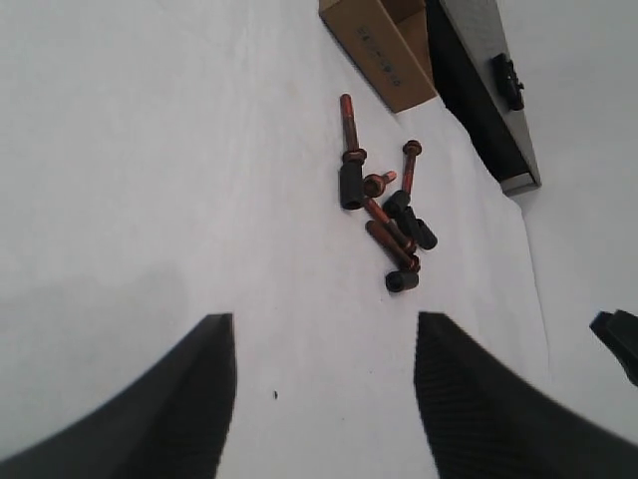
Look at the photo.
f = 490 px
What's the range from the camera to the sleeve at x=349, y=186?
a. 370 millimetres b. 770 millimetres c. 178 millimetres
a. 370 millimetres
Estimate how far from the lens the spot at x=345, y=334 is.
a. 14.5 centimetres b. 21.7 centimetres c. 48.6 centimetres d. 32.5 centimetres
d. 32.5 centimetres
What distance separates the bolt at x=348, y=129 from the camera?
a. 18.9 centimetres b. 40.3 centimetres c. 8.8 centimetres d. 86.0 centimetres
b. 40.3 centimetres
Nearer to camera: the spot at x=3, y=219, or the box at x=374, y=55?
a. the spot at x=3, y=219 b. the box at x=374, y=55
a. the spot at x=3, y=219
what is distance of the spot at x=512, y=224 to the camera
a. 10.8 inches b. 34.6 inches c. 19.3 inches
b. 34.6 inches
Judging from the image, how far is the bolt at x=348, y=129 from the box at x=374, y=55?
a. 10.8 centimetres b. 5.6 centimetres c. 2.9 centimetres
a. 10.8 centimetres
